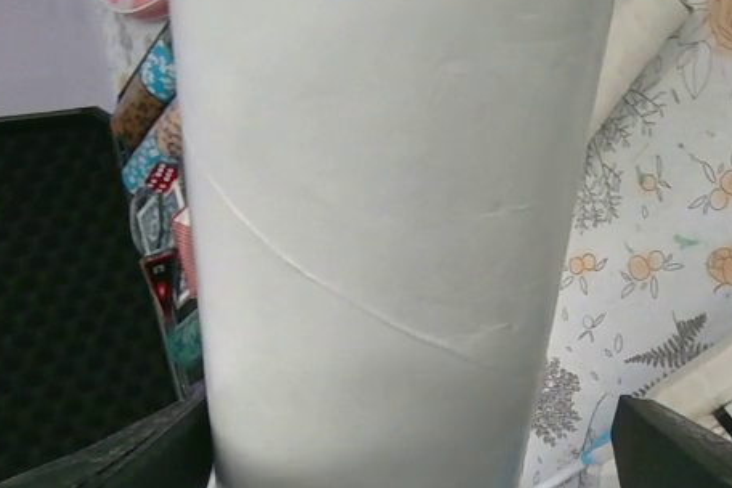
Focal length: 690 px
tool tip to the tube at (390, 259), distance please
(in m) Around 0.058 m
